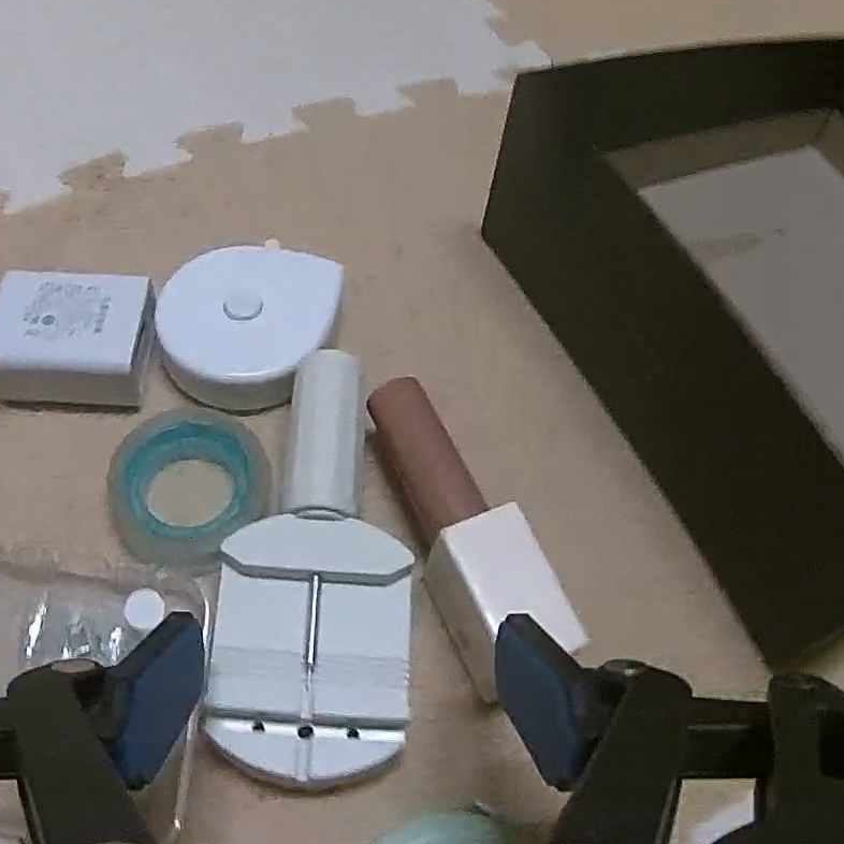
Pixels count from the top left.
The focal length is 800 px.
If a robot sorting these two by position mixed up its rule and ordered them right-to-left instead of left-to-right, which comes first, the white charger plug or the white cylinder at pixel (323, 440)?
The white cylinder

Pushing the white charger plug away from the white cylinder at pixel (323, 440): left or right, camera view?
Left

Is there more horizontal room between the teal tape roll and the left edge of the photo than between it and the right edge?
No

